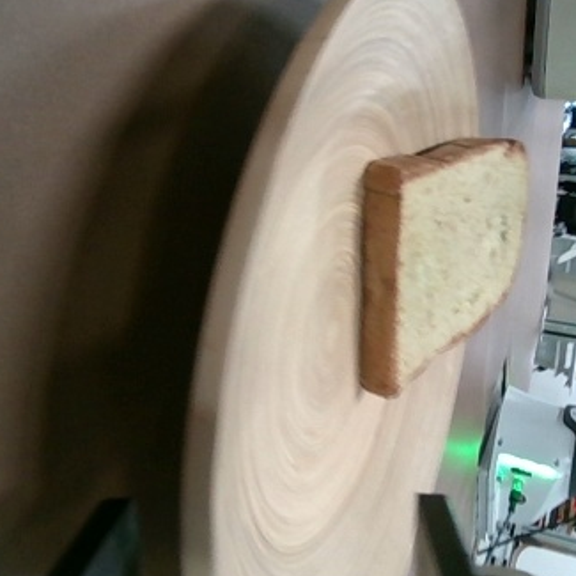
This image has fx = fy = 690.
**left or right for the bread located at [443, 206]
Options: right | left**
right

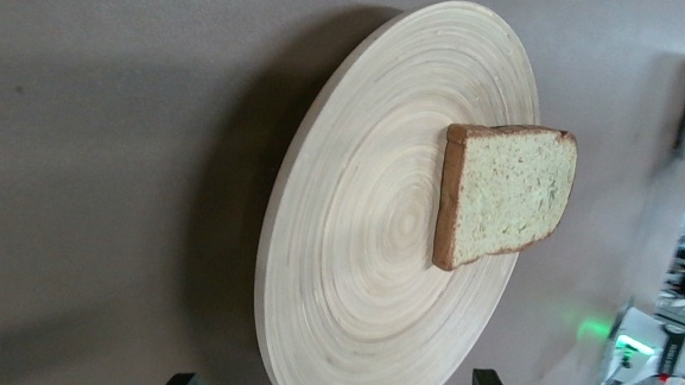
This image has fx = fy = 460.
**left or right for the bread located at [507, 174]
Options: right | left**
right

